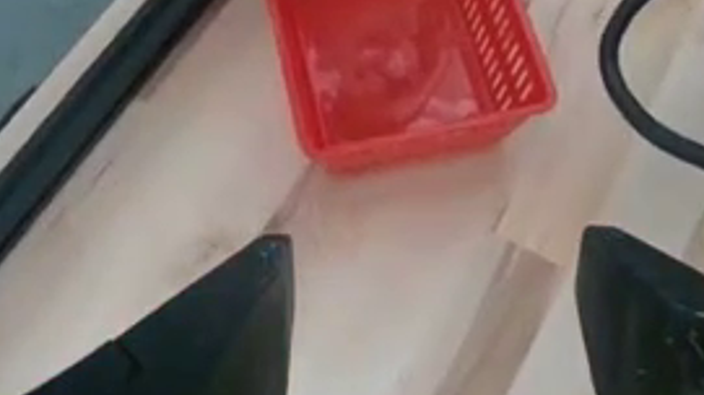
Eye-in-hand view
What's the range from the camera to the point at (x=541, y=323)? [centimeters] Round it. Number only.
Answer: 39
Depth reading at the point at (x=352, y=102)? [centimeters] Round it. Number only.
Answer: 43
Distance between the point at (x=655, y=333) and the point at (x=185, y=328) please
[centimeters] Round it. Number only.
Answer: 5
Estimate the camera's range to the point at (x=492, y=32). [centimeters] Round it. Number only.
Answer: 41
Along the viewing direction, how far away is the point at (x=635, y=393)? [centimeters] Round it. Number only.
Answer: 9
